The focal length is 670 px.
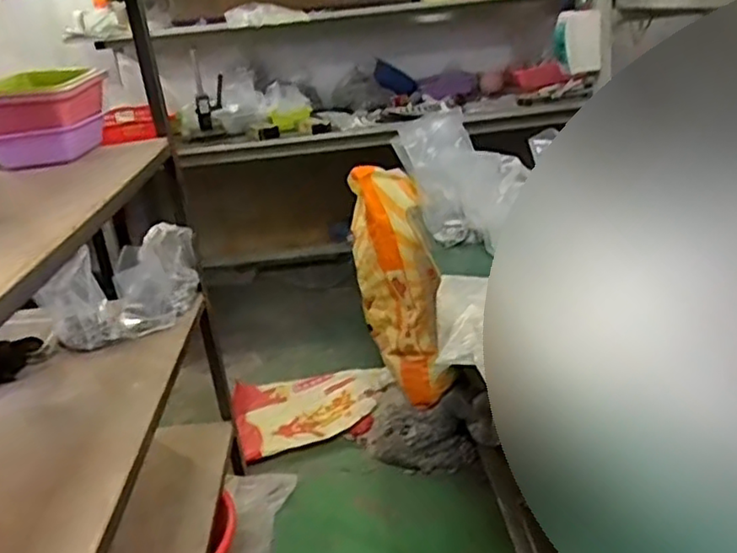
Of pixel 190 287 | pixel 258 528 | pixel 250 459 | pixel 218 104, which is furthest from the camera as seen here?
pixel 218 104

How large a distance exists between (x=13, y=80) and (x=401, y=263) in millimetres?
1029

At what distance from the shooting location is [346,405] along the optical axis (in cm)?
216.1

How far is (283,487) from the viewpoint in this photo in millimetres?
1830

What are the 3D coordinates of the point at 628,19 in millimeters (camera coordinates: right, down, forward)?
(610, -603, 1583)

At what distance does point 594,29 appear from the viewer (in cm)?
150.2

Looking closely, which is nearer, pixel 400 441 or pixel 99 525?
pixel 99 525

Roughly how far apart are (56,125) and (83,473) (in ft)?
2.284

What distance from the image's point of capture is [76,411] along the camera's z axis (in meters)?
1.186

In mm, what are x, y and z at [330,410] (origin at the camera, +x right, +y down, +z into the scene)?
(-120, 428, 2159)

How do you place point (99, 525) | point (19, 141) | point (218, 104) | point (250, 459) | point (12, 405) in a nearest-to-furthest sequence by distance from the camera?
point (99, 525), point (12, 405), point (19, 141), point (250, 459), point (218, 104)

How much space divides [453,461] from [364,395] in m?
0.362

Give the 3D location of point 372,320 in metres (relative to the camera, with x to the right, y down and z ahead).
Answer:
(0.011, 0.132, 2.019)

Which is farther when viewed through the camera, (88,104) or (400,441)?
(400,441)

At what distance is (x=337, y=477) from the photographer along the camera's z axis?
1928 millimetres

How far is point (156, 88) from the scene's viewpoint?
60.07 inches

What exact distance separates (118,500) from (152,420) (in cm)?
20.7

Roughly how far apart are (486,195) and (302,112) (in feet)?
5.147

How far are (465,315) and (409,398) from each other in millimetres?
862

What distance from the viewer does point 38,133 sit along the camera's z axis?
1344mm

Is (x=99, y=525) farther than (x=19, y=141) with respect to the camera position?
No

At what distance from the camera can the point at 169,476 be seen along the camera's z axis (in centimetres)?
166.0

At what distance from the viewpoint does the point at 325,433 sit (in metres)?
2.067
